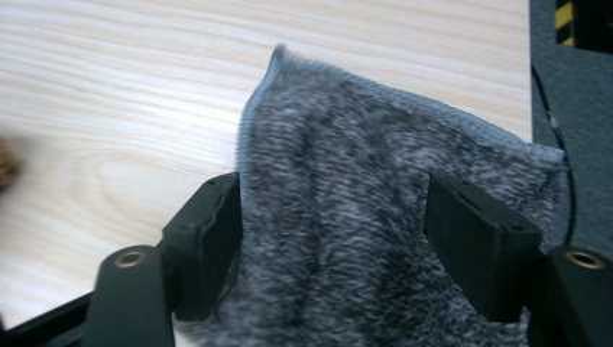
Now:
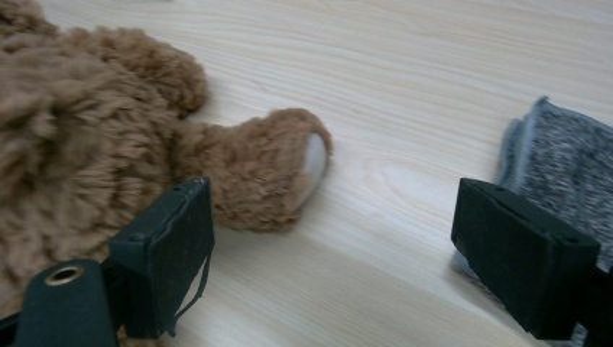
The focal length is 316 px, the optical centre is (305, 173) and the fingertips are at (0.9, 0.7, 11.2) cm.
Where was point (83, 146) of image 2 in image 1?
out of view
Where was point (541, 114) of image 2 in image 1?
[281, 70]
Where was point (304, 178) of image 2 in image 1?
out of view
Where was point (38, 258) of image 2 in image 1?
out of view
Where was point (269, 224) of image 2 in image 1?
out of view
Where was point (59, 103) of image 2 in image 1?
out of view
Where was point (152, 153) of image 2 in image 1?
out of view
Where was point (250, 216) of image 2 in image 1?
out of view
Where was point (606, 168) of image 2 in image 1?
[343, 137]
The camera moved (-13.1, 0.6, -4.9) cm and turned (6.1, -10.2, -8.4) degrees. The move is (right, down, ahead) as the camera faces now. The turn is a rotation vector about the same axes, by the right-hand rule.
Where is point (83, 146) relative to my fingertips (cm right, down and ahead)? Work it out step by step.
Match in image 1: out of view, so can't triangulate
Estimated depth ≈ 13.3 cm
Right of the camera ≈ -9.5 cm
Down from the camera ≈ -1.2 cm
Offset = (right, down, depth) - fingertips = (-9.5, -1.2, 13.3) - (0.9, 0.7, 11.2) = (-10.4, -1.9, 2.1) cm
If I closed now, would that point be between the fingertips? no
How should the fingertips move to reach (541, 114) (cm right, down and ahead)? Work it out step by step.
Match in image 1: (281, 70)
Lens distortion: small
With the camera's turn undone = (281, 70) rotated by (-6.1, 10.2, 8.4) degrees = (350, 107)
Parallax in x = 350 - 541 = -191 px
Pixels from centre = 350 - 305 = 45 px
Depth = (focal length × move right - pixels from centre × move ahead) / parallax = (316 × (-13.1) - 45 × (-4.9)) / (-191) = (-4139.6 - (-220.5)) / (-191) = -3919.1 / (-191) = 20.5 cm
Right of the camera ≈ 15.5 cm
Down from the camera ≈ -3.8 cm
Offset = (right, down, depth) - fingertips = (15.5, -3.8, 20.5) - (0.9, 0.7, 11.2) = (14.6, -4.5, 9.3) cm
If I closed now, would that point be between the fingertips? no
